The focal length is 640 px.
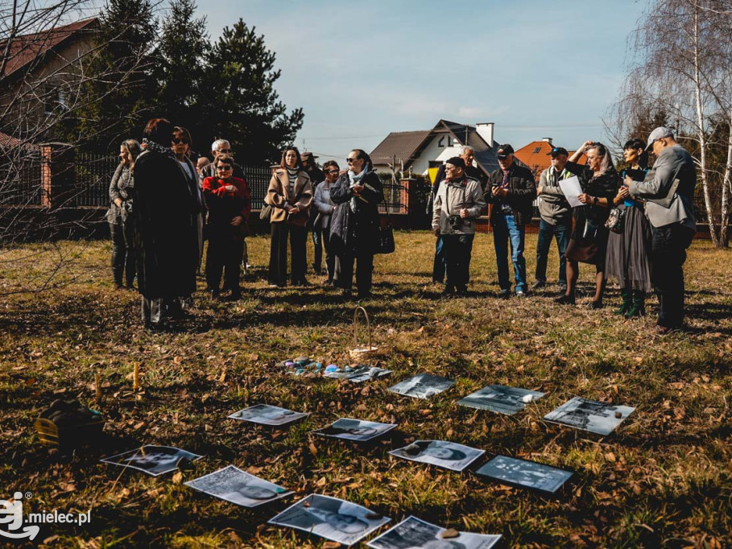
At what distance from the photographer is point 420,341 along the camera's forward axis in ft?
19.7

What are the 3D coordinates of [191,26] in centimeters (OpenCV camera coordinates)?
(-180, -256, 659)

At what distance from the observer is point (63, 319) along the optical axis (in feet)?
22.2

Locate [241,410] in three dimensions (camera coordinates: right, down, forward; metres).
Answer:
(-0.81, 0.88, 4.14)

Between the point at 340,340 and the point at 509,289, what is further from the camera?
the point at 509,289

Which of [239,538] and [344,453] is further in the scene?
[344,453]

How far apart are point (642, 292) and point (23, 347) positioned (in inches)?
244

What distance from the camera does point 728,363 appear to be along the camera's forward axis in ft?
17.1

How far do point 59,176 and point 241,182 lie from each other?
325 cm

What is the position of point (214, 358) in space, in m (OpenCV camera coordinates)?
(-1.27, 0.70, 5.35)

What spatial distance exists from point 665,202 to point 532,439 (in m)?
3.31

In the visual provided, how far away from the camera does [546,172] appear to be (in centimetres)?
910

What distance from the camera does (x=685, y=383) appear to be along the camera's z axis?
4704 millimetres

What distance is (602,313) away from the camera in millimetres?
7435

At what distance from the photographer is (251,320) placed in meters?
6.90

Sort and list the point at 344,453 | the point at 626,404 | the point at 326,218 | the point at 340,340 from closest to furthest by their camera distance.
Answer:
the point at 344,453 < the point at 626,404 < the point at 340,340 < the point at 326,218

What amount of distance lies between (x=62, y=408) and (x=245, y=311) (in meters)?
3.89

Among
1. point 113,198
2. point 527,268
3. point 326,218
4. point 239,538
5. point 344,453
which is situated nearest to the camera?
point 239,538

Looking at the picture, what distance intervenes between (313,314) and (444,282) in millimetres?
3272

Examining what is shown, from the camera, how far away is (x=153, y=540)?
2595 mm

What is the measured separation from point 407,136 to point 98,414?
198 ft

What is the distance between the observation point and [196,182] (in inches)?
270
